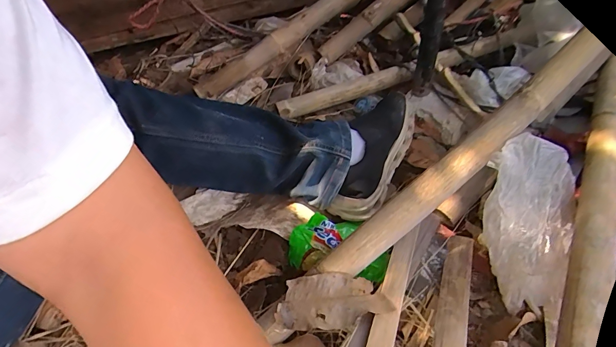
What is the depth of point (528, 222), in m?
0.416
